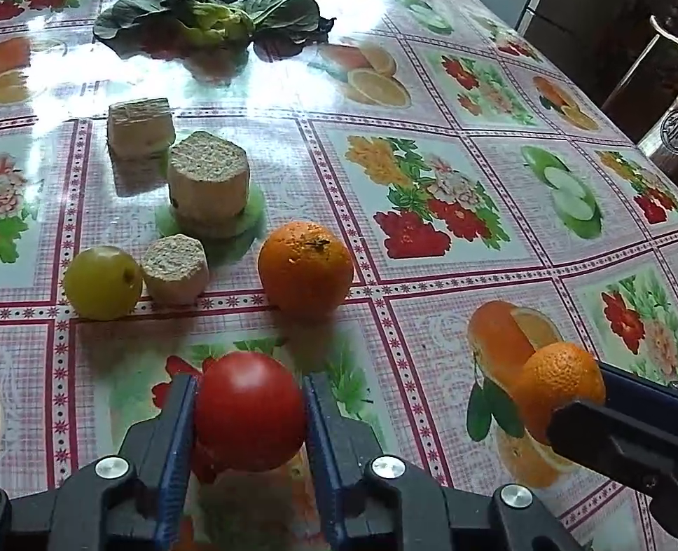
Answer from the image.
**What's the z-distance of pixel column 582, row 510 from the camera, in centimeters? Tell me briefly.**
Pixel column 582, row 510 is at a depth of 15.1 cm.

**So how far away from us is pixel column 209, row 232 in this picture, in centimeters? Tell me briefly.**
Pixel column 209, row 232 has a depth from the camera of 17.0 cm.

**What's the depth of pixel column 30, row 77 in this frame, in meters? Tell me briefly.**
Pixel column 30, row 77 appears at a camera distance of 0.196 m.

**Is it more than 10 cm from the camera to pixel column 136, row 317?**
yes

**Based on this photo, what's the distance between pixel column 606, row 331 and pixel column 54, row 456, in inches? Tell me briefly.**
A string stretched from pixel column 606, row 331 to pixel column 54, row 456 would measure 10.8 in.

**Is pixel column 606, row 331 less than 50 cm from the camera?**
yes

